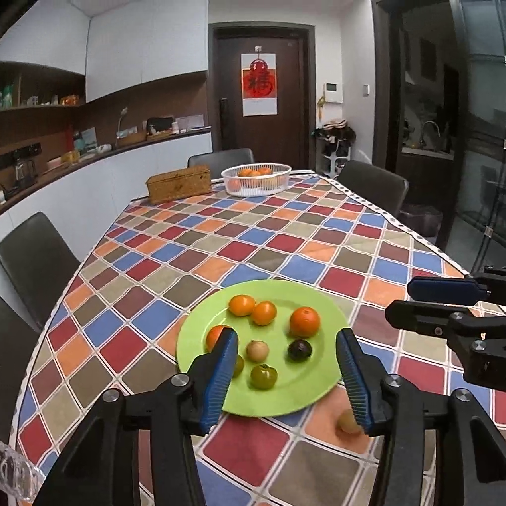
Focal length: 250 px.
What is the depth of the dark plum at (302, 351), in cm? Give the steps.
Actual size ≈ 2.8 cm
Opposite edges: (287, 351), (312, 351)
Size in the image = 312 - 287 = 25 px
Depth = focal length * actual size / size in the image = 250 * 2.8 / 25 = 28.0 cm
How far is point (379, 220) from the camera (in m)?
0.635
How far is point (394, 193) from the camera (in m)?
0.659
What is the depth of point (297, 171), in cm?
114.7
